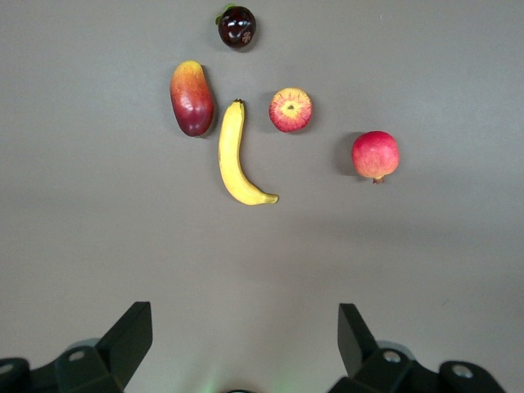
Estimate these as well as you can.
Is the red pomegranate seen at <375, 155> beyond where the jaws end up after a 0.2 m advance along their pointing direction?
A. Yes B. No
A
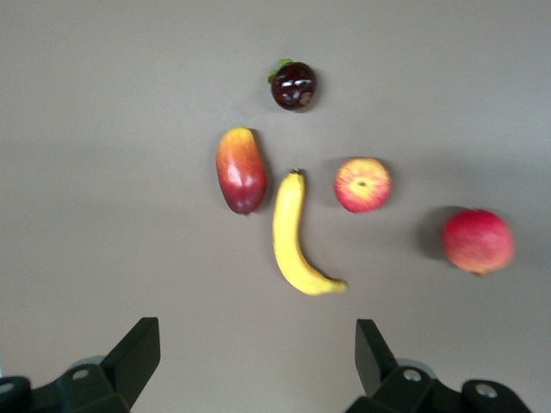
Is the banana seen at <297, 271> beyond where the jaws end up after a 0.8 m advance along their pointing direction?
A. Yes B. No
B
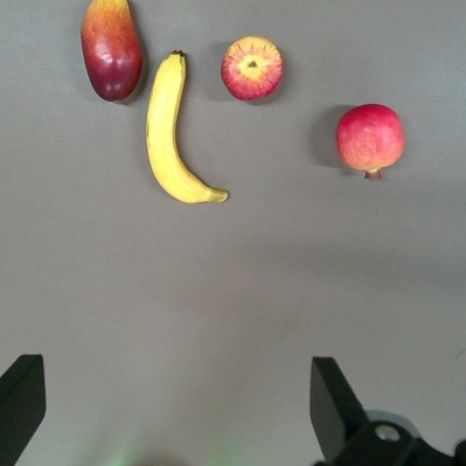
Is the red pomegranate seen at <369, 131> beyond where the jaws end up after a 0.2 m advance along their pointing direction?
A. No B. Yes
B
